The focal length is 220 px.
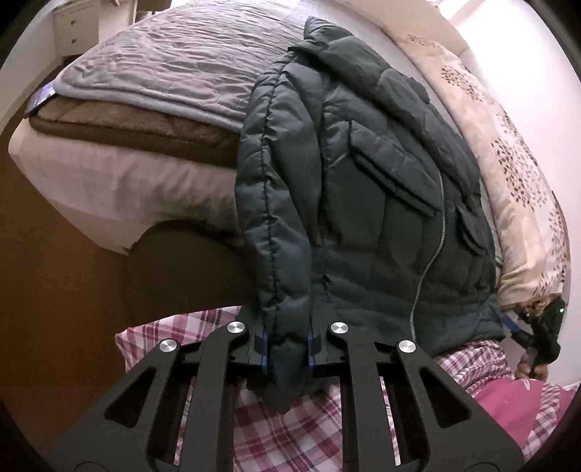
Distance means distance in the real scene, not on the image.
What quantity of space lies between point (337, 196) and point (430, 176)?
15.8 cm

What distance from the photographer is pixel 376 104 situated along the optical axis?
8.94 inches

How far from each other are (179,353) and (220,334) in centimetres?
1.7

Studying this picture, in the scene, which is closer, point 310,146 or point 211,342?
point 211,342

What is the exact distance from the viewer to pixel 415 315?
214 mm

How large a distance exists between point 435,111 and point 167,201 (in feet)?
2.030

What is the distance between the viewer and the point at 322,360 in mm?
65

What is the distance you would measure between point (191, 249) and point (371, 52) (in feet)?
1.254

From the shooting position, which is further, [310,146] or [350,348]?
[310,146]

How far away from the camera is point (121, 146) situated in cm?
14.1

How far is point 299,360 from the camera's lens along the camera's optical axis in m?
0.085

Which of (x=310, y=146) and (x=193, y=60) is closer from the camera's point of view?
(x=310, y=146)

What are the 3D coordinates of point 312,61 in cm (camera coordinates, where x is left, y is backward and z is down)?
(-3.1, -20.9, -20.8)

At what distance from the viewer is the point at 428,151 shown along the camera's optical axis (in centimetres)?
25.2

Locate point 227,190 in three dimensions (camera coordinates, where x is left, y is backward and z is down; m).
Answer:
(0.051, -0.182, -0.036)

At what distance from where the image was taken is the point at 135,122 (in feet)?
0.460

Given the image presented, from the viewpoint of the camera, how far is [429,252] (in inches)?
8.55
